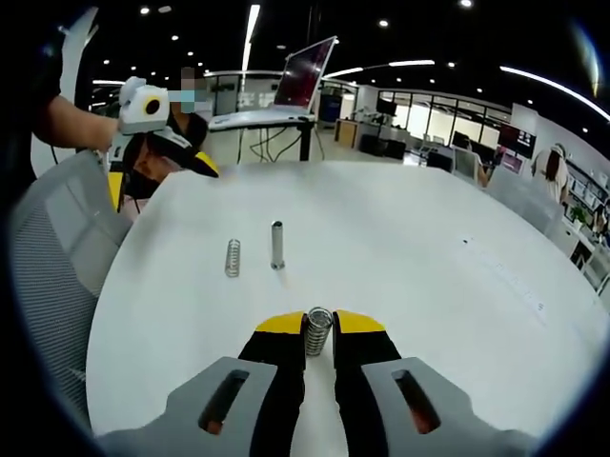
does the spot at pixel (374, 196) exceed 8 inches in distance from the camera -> Yes
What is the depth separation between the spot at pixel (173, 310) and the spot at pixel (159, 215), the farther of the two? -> ~5 inches
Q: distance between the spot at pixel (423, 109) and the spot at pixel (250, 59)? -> ~199 inches
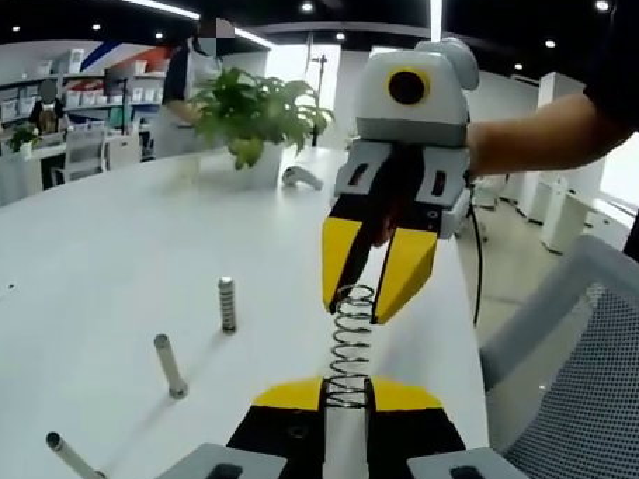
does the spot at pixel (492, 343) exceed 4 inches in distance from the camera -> Yes
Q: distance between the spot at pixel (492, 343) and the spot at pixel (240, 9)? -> ~220 inches
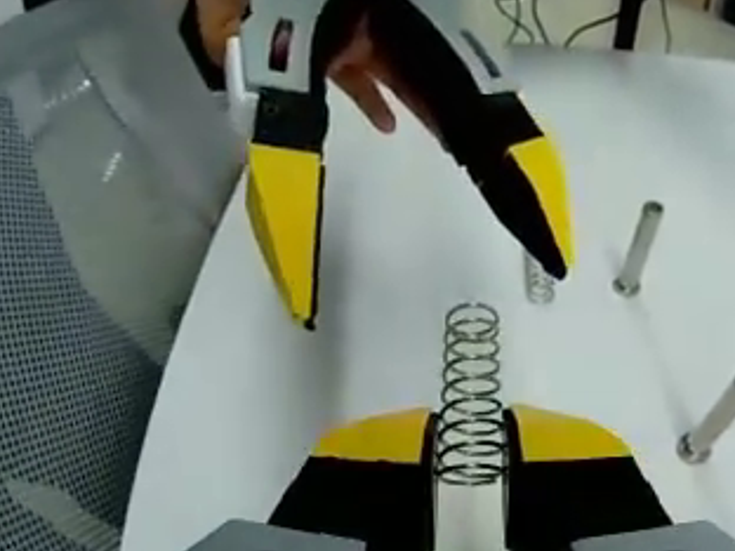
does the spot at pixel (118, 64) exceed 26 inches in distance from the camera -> No
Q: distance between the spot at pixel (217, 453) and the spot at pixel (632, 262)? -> ~9 inches
